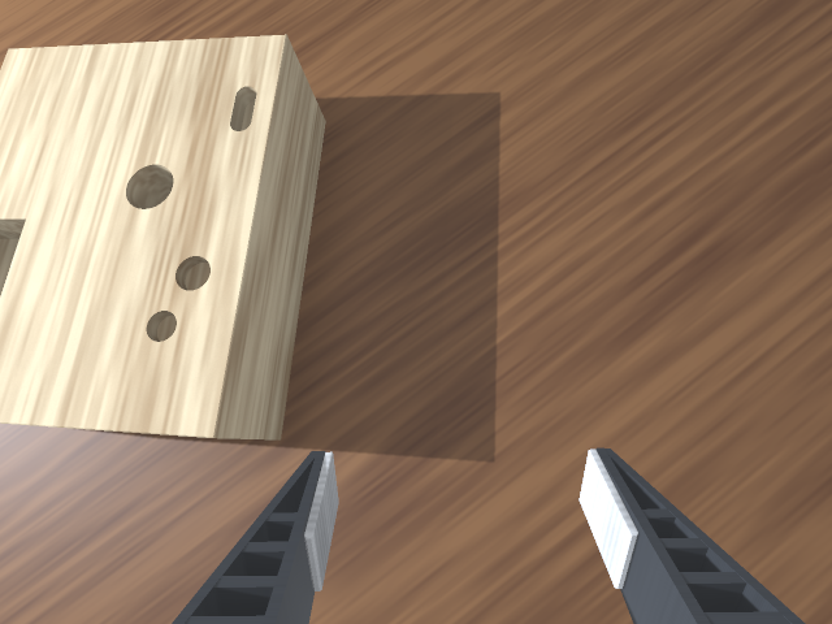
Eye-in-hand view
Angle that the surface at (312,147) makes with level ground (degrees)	90
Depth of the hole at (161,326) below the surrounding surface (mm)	8
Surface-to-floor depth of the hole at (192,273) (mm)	8
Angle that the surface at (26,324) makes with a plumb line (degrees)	90
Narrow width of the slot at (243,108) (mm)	12
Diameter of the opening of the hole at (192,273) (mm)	18
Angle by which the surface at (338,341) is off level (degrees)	0
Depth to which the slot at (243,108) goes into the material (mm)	11
